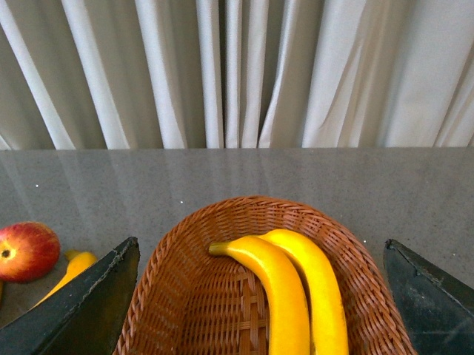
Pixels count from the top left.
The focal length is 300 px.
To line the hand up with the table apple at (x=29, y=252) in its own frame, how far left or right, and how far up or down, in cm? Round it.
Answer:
26 left / 18 down
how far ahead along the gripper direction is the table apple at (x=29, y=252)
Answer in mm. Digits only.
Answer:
185
